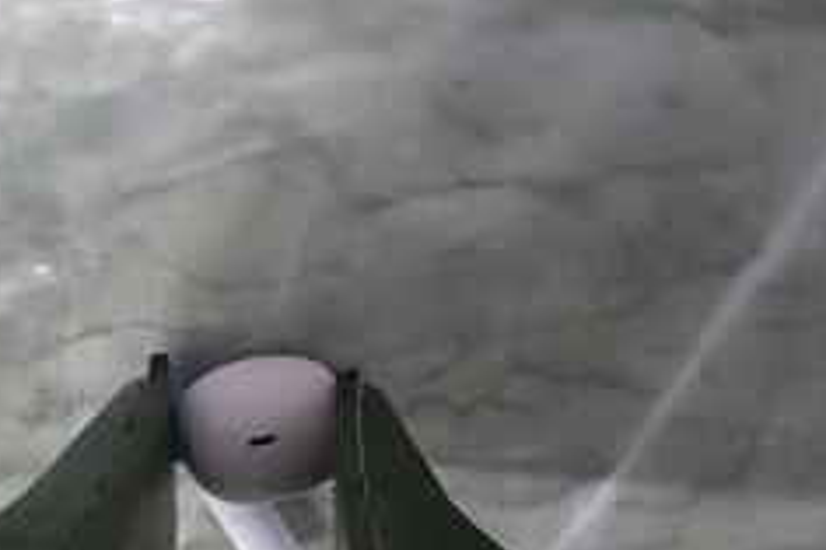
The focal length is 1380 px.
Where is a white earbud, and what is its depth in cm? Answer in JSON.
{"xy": [260, 415], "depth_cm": 13.0}
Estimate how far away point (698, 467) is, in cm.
14.7
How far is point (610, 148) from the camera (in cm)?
13.0
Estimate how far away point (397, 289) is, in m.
0.142
